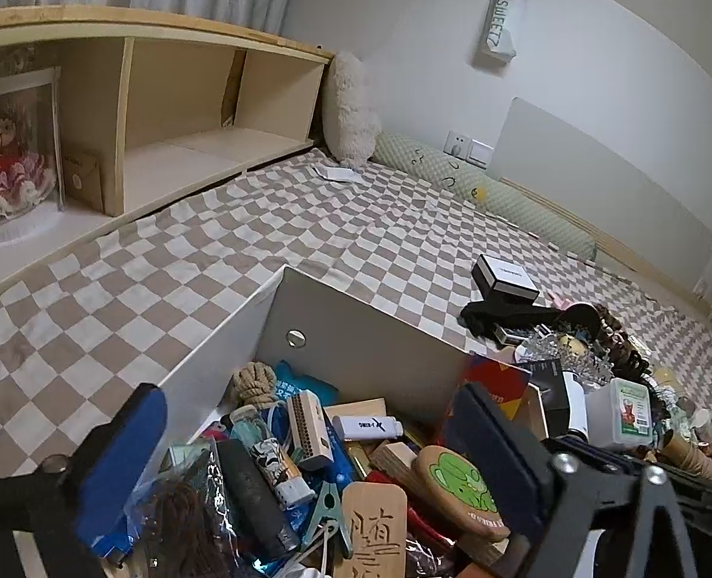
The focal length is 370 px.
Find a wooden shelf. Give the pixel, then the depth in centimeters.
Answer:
(168,115), 71.7 centimeters

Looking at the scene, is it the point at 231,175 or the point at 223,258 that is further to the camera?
the point at 231,175

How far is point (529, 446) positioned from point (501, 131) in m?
1.302

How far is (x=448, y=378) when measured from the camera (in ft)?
1.028

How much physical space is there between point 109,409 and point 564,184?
1421 mm

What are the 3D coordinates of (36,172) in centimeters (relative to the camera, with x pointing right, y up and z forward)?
(-40.9, 15.5, 32.1)

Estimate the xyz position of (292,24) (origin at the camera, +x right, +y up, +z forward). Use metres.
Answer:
(-0.202, 0.996, 1.100)

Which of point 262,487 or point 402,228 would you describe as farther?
point 402,228

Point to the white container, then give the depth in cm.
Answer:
[216,359], 23.1 cm

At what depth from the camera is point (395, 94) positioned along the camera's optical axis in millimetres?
1170

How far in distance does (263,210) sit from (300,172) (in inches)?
9.81

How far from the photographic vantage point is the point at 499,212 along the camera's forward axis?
1.128 meters

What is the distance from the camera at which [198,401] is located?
0.229 metres

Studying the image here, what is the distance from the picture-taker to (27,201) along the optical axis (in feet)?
1.046

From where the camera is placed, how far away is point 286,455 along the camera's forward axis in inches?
7.82

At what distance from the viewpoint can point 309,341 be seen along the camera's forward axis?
334 mm

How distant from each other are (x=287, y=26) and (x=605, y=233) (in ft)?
4.751

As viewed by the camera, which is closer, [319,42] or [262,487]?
[262,487]

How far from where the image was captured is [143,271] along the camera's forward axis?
38.4cm

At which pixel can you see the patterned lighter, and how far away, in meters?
[278, 463], 0.191 meters
